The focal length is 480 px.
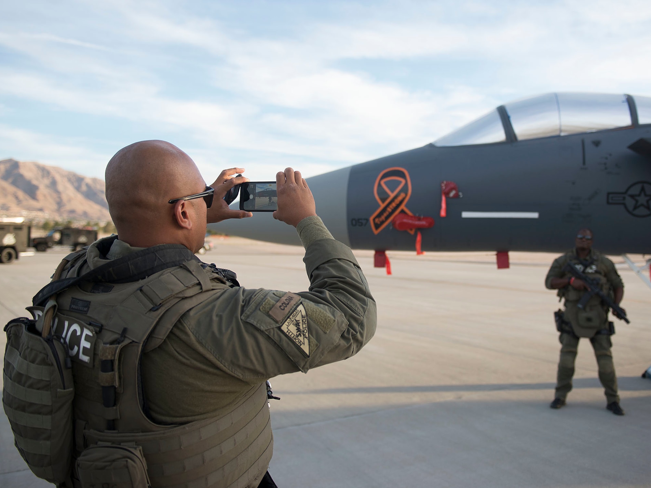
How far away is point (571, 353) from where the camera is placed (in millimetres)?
4312

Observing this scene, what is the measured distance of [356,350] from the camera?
4.02 ft

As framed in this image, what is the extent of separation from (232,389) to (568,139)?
3.86 metres

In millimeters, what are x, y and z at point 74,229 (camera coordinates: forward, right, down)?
(26452, -13920, -777)

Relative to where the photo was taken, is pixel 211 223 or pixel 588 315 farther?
pixel 588 315

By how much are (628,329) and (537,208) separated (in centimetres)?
514

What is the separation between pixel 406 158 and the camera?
13.9 ft

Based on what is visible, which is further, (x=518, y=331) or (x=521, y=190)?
(x=518, y=331)

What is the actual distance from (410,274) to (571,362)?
12.6 meters

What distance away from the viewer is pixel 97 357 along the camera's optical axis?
1.12 meters

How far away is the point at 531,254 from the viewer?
33.0 m

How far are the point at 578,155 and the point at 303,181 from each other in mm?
3399

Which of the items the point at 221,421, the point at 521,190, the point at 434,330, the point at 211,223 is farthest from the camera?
the point at 434,330

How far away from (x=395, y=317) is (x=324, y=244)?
23.8 feet

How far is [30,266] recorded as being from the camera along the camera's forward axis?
17639mm

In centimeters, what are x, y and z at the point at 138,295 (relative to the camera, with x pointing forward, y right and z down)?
(111, -44, 12)

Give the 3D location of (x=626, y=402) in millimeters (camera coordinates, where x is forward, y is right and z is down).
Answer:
(4480, 2853, 1497)

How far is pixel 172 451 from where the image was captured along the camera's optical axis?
114cm

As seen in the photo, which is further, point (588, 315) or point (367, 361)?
point (367, 361)

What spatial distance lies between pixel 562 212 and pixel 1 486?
4434mm

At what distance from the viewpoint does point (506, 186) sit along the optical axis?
3.98 metres

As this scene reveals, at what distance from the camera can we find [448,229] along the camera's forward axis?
4.05m

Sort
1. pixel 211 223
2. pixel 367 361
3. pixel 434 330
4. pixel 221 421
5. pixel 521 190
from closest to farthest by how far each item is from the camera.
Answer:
1. pixel 221 421
2. pixel 211 223
3. pixel 521 190
4. pixel 367 361
5. pixel 434 330
